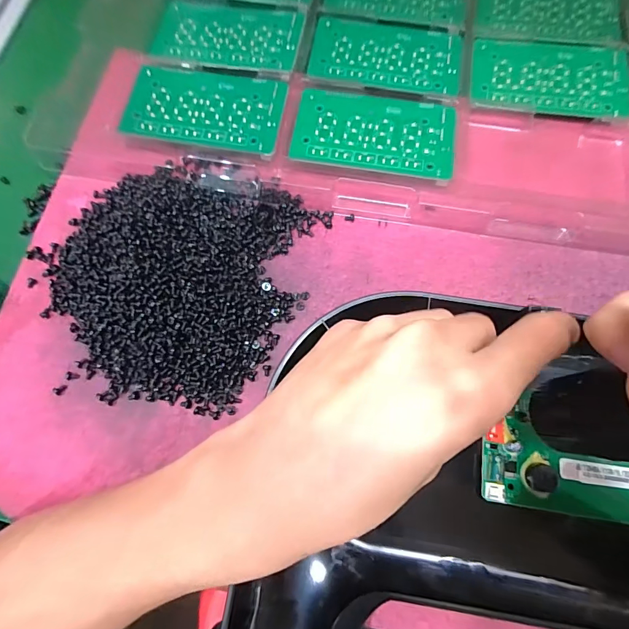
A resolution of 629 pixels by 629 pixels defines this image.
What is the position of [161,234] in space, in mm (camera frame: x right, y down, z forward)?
(-93, -48, 240)

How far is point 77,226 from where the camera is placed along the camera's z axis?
0.256 metres

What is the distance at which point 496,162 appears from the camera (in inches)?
10.60

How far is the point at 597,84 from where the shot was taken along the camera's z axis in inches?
10.88

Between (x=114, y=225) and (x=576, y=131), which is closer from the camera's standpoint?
(x=114, y=225)

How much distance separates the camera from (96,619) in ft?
0.506

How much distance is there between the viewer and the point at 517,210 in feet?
0.857

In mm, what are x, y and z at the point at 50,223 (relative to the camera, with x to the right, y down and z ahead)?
(-173, -60, 261)

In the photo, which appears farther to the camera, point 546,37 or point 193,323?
point 546,37

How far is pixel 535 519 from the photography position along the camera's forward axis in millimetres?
292

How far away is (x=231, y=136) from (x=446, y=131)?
0.144m

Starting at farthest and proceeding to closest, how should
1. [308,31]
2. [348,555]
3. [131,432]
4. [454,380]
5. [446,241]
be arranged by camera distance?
[308,31] > [446,241] > [131,432] > [348,555] > [454,380]

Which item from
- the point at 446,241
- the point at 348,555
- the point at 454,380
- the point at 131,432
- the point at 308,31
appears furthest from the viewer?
the point at 308,31

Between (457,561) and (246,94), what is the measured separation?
310 millimetres

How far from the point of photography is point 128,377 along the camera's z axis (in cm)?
22.9

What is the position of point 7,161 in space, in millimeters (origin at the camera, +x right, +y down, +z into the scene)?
(-217, -109, 281)

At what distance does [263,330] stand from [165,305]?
0.189 feet

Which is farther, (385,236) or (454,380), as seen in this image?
(385,236)

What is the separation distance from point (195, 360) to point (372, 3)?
0.295m

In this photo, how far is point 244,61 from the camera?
0.282m

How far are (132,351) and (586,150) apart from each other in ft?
1.063

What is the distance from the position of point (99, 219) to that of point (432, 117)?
229mm

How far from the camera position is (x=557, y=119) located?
276 millimetres
